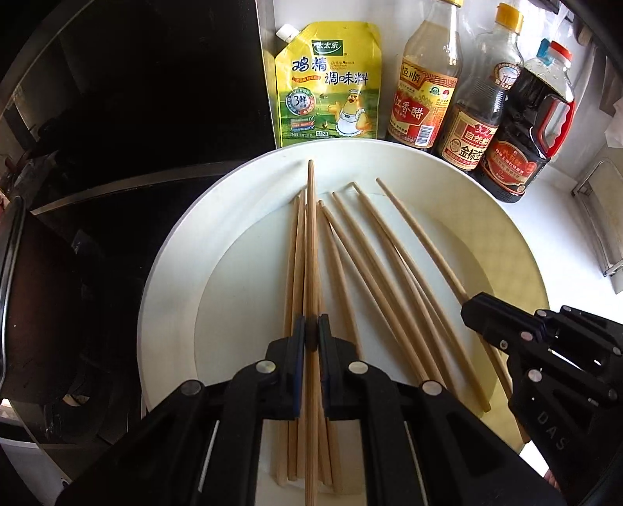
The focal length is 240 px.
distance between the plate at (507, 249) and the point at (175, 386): 11 in
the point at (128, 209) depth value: 10 in
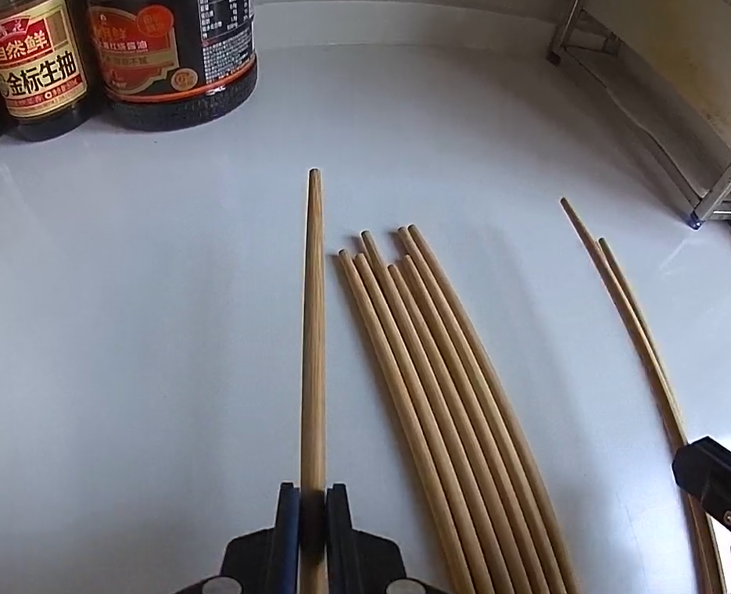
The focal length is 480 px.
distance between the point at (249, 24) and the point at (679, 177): 12 in
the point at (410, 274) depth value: 9 in
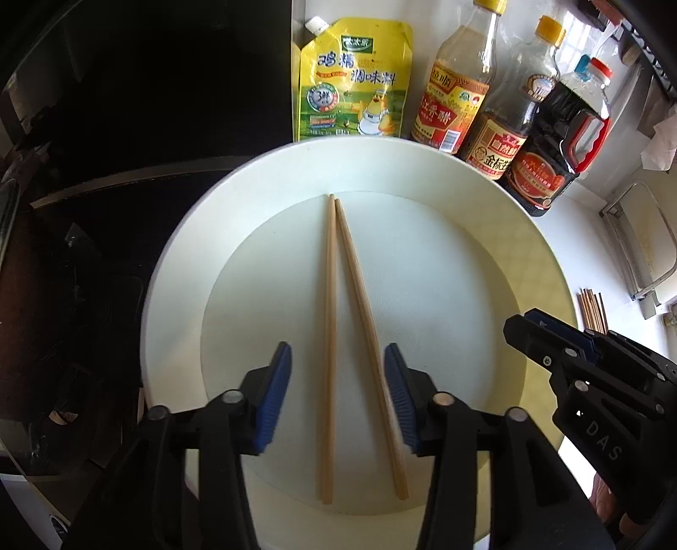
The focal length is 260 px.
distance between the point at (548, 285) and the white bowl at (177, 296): 11 in
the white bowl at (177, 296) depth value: 5 in
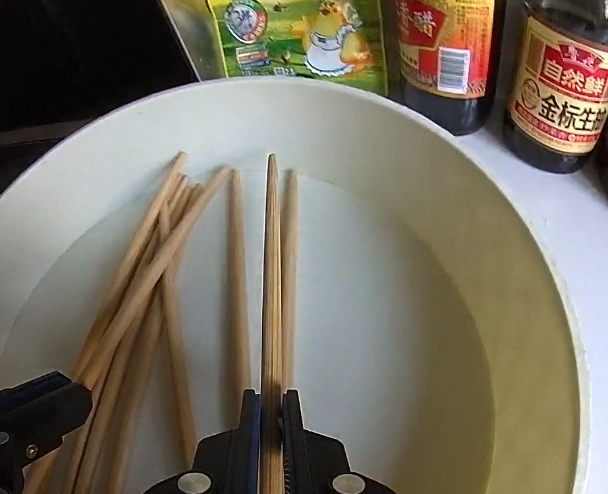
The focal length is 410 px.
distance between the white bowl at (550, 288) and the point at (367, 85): 8 in
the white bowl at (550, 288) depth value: 4 in
